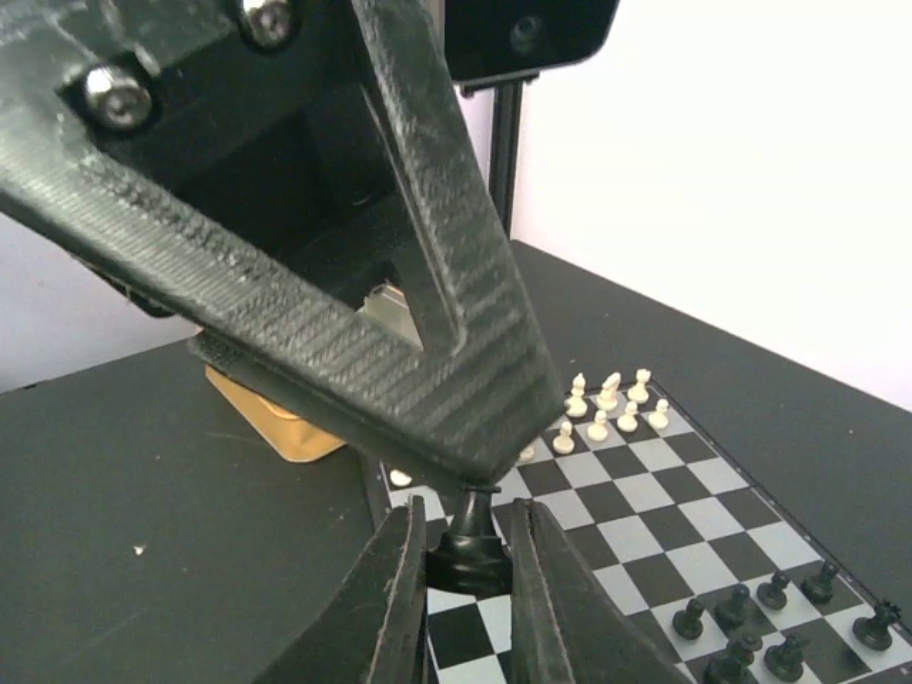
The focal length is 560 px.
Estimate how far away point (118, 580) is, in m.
0.342
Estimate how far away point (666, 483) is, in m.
0.402
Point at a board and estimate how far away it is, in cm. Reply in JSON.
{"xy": [670, 523], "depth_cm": 37.1}
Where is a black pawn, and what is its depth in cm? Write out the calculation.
Location: (771, 592)
Opposite edges: (770, 607), (775, 573)
Size in pixels = √((775 - 770)² + (607 - 573)²) = 34 px
Physical size ≈ 2.0 cm
Distance from the camera = focal length × physical size / size in pixels = 560 × 2.0 / 34 = 32.9 cm
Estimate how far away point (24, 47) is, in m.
0.061
